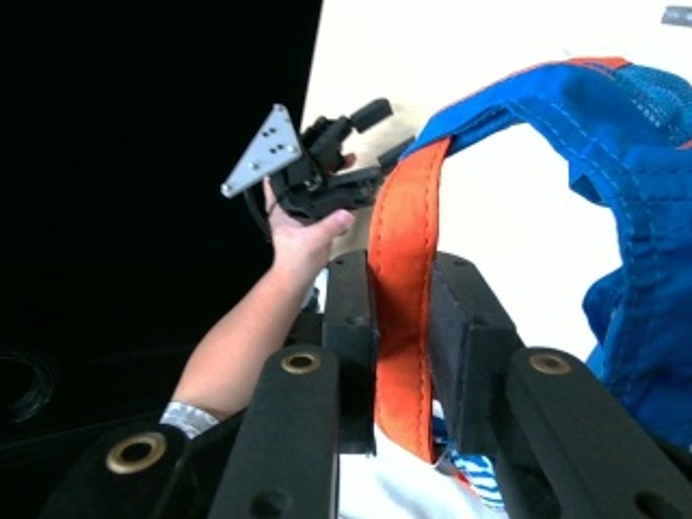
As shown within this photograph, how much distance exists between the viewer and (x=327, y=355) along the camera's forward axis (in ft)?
0.246

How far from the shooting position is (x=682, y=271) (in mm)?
88

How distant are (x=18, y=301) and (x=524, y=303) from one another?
1.277m

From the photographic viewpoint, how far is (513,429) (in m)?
0.072

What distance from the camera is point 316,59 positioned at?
581 mm

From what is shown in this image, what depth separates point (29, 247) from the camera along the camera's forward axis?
3.777 feet

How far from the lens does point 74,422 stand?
4.342 ft

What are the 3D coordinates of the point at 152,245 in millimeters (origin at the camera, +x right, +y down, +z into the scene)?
(-538, -39, 1317)

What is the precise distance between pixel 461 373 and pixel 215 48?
124.8cm

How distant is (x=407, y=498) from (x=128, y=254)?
107.6 cm

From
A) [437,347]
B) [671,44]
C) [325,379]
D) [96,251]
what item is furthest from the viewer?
[96,251]

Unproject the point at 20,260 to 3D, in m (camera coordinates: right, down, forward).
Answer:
(-0.792, 0.002, 1.153)

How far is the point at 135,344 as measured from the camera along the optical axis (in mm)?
1438

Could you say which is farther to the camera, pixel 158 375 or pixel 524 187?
pixel 158 375

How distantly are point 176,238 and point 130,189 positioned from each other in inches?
7.55

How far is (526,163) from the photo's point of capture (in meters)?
0.364

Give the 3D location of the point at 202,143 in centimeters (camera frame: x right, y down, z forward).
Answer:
(-38.0, -30.7, 125.1)

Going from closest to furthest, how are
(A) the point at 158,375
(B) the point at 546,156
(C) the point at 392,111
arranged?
(B) the point at 546,156 < (C) the point at 392,111 < (A) the point at 158,375

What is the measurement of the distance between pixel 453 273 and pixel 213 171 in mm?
1291

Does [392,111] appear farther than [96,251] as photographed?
No

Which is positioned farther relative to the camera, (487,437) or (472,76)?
(472,76)

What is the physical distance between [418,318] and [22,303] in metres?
1.377

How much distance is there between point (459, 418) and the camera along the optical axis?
3.19 inches
